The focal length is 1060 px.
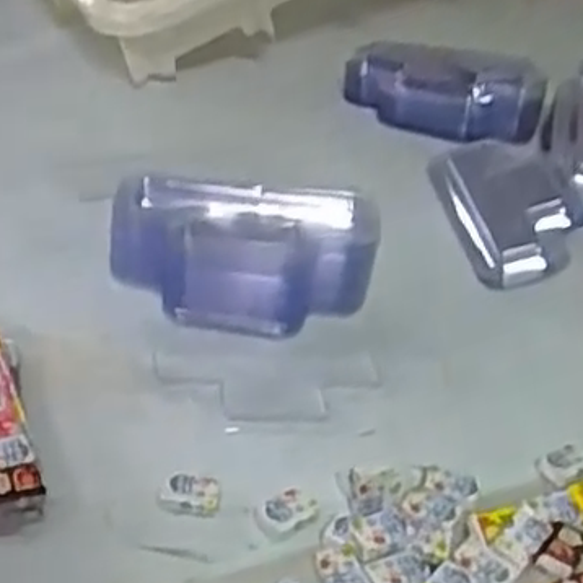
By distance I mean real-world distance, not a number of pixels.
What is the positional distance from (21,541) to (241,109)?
43.6 centimetres

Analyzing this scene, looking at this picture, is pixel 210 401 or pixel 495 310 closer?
pixel 210 401

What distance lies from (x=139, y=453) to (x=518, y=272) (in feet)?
0.89

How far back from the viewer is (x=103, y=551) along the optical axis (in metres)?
0.44

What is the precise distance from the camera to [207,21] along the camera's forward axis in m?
0.77

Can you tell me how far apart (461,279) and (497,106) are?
22.0 cm

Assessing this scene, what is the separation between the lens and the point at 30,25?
85.9 cm

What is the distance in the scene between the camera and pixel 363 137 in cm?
77.8

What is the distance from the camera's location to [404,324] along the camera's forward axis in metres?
0.60

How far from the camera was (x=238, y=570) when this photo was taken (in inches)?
17.56

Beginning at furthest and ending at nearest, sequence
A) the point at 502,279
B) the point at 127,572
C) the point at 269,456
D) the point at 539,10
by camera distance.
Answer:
the point at 539,10 > the point at 502,279 > the point at 269,456 > the point at 127,572

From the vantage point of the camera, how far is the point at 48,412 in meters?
0.50

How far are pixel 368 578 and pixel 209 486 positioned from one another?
83 mm

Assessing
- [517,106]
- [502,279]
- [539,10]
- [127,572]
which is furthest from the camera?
[539,10]

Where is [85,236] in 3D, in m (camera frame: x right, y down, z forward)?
(-0.120, -0.032, 0.614)

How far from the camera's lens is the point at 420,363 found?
1.887 ft

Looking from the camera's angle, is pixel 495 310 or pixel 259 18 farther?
pixel 259 18

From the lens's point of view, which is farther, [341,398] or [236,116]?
[236,116]

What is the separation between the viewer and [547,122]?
0.80 meters

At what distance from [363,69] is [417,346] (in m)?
0.30

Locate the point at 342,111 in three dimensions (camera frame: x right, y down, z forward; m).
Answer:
(0.037, -0.133, 0.810)

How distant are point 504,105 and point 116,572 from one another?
1.592 ft

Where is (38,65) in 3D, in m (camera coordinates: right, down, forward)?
(-0.193, -0.172, 0.809)
